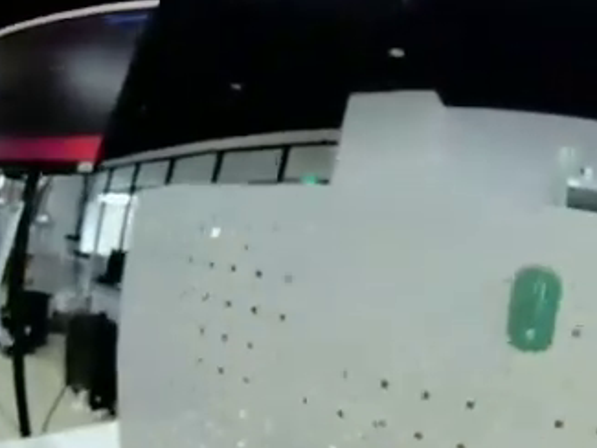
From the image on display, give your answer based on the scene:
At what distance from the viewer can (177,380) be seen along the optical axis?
12.20 inches

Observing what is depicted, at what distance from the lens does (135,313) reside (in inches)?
14.19

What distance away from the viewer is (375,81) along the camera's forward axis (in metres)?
2.928

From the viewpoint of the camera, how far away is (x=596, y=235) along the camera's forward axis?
0.518 ft

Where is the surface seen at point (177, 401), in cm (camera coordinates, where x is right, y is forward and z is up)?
(-11.4, 30.7, -14.6)

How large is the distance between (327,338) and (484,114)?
2.905 m

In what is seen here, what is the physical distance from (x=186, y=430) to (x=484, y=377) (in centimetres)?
25.3

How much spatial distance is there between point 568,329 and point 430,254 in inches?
3.42

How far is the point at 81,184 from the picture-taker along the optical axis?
4987 mm

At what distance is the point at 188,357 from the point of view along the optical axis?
305 millimetres

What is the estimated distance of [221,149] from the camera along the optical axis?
186.80 inches

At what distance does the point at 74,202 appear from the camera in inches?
191.21

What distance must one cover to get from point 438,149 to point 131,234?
2.676 m

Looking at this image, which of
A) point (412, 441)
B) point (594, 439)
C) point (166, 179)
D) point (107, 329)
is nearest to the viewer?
point (594, 439)

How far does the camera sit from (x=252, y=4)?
239.7 centimetres

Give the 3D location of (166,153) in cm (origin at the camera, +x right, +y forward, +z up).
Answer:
(-188.2, 521.5, 102.7)

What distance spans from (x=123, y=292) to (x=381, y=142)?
274.8 cm

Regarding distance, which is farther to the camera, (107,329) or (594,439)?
(107,329)

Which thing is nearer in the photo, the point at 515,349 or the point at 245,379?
the point at 515,349

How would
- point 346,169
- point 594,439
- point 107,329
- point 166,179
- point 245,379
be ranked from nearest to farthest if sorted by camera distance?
1. point 594,439
2. point 245,379
3. point 107,329
4. point 346,169
5. point 166,179

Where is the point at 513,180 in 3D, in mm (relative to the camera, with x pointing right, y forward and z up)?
(1463, 2417, 351)

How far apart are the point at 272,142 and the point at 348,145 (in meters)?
1.439

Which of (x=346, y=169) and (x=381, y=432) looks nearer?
(x=381, y=432)
